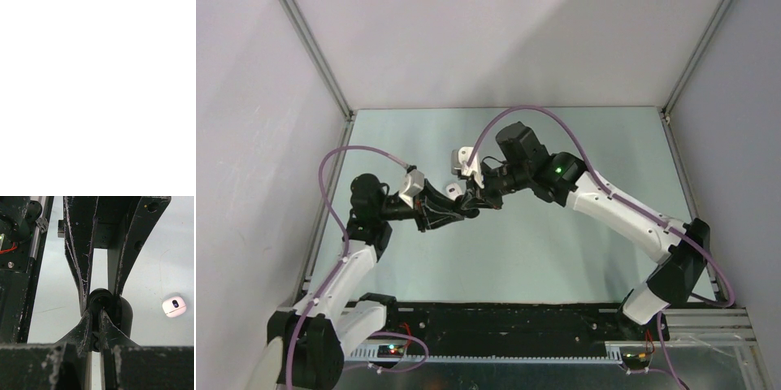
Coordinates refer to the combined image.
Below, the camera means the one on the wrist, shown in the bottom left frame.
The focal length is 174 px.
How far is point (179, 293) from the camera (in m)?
0.44
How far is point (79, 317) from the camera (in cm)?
41.3
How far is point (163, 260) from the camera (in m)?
0.46
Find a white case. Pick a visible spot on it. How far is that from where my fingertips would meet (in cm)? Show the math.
Where the fingertips would meet: pixel (96, 313), depth ≈ 14.9 cm
White case: pixel (173, 307), depth ≈ 40.8 cm
Ahead = object depth - fingertip depth = 40.8 - 14.9 = 25.9 cm
Right of the fingertips ≈ 18.2 cm
Down from the fingertips ≈ 1.5 cm
Total distance = √(ahead² + right² + down²) = √(25.9² + 18.2² + 1.5²) = 31.7 cm
